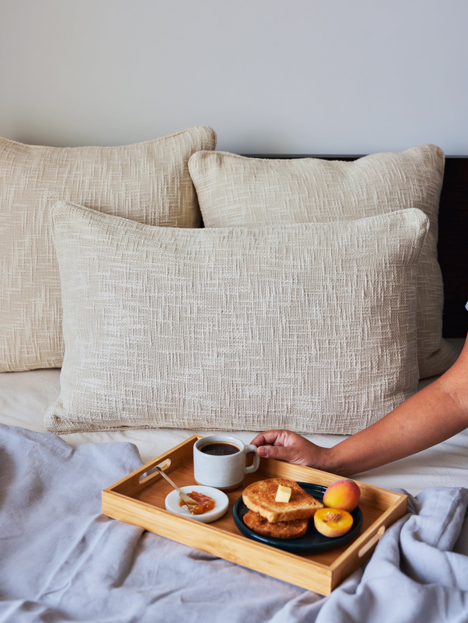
When the dark teal plate and the point at (100, 421) are compared by camera distance, the farther is the point at (100, 421).
When the white ceramic mug at pixel (222, 463) and the bed pillow at pixel (235, 323) are compared by camera distance, the farther is the bed pillow.
When the bamboo serving tray and the point at (235, 53) are compared by camera distance, the farther is the point at (235, 53).
When the slice of toast at pixel (279, 509) and the point at (99, 451) are compared by camera distance, the farther is the point at (99, 451).
When the point at (203, 172) and the small white dish are compared by camera distance, the farther is the point at (203, 172).
distance from the point at (100, 421) to the slice of toast at pixel (279, 509) is roughly 0.57 metres
Between the white ceramic mug at pixel (222, 463) and the small white dish at pixel (199, 489), the distance is 0.06 metres.
